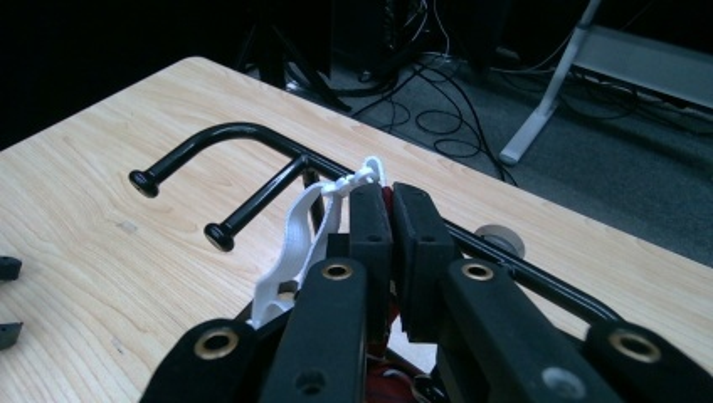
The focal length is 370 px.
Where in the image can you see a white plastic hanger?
(303, 234)

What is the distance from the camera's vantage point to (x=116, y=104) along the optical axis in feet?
1.67

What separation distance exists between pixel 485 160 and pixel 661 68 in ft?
2.04

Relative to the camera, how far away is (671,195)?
3.981 feet

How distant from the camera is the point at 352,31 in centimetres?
154.8

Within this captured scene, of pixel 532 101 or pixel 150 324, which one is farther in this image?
pixel 532 101

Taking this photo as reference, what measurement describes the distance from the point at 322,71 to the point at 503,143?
79.0 centimetres

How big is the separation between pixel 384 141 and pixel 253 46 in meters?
1.20

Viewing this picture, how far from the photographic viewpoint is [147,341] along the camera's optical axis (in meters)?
0.29

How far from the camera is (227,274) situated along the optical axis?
33.3 centimetres

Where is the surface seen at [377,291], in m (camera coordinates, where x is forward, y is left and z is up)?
(0.079, -0.005, -0.019)

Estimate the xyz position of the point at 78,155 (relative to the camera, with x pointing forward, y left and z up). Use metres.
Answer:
(0.441, 0.337, 0.056)

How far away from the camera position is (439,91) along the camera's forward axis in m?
1.63

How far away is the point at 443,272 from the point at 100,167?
47.8 centimetres

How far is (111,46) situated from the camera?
0.91 m

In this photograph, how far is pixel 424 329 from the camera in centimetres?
8.1

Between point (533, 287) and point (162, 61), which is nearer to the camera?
point (533, 287)
